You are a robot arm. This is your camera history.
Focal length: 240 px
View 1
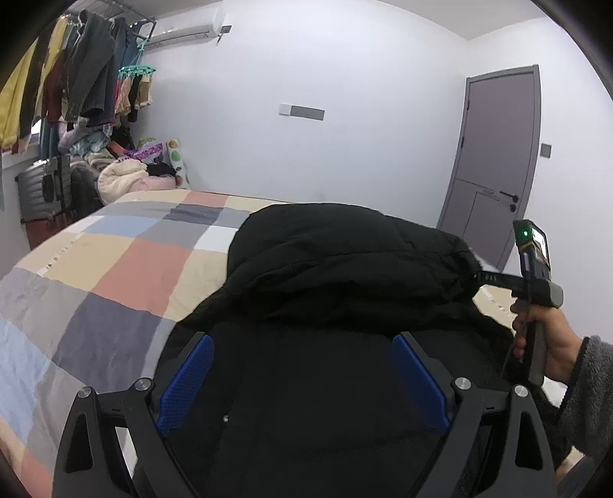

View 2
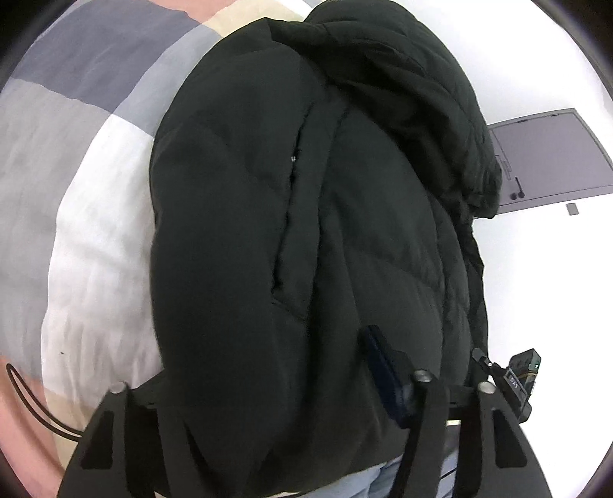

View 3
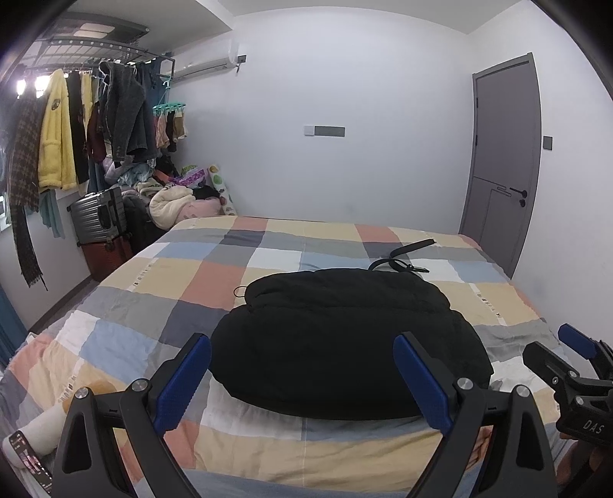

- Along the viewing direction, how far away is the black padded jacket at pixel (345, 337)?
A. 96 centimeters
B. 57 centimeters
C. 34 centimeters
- C
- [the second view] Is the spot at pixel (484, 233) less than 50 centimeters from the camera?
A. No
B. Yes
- A
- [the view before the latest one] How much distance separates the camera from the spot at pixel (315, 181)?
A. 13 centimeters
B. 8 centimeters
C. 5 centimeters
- A
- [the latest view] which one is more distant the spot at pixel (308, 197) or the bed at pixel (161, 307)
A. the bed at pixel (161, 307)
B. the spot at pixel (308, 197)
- B
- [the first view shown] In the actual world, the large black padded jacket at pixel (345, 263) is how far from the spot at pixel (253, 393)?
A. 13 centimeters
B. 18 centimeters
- B
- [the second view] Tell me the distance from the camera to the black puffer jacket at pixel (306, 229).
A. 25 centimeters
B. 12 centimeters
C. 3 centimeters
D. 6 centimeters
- B
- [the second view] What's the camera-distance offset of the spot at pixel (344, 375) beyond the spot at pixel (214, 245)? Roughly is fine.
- 2 centimeters
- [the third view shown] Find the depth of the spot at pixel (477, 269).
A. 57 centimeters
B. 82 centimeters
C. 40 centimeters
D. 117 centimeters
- B
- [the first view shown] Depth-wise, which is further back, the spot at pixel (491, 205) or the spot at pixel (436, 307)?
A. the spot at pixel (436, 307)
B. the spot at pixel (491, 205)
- B
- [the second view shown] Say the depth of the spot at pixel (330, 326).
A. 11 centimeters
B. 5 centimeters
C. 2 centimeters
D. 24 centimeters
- A
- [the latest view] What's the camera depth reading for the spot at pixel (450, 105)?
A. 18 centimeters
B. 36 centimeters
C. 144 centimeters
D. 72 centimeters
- C
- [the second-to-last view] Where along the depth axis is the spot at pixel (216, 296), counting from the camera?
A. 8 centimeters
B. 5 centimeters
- A
